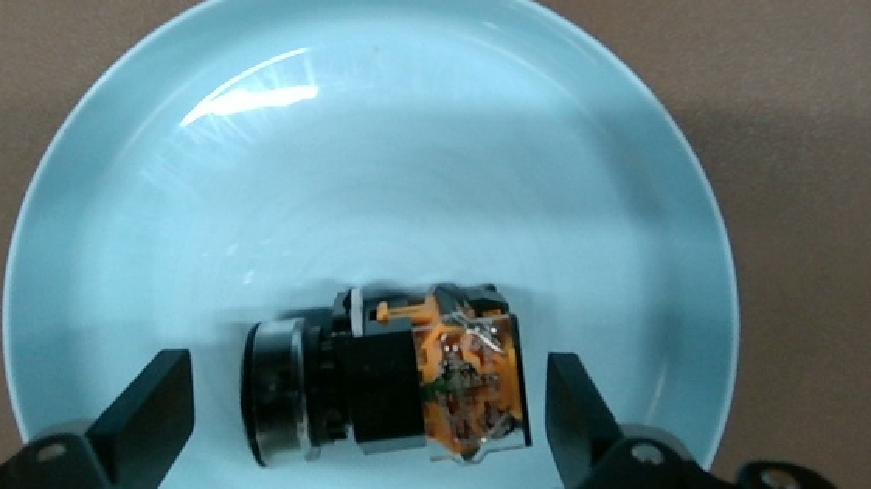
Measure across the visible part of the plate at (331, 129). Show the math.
Actual span ≈ 17.9 cm
Edges: (11, 244), (727, 244)
Apparent span = 727 - 11 = 716 px
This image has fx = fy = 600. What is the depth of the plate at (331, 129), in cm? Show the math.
Distance from the camera = focal length * actual span / apparent span = 600 * 17.9 / 716 = 15.0 cm
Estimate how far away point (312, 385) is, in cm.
14.2
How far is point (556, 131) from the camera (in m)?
0.16
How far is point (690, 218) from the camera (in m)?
0.15
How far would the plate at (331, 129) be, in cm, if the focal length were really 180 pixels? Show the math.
Distance from the camera = focal length * actual span / apparent span = 180 * 17.9 / 716 = 4.5 cm
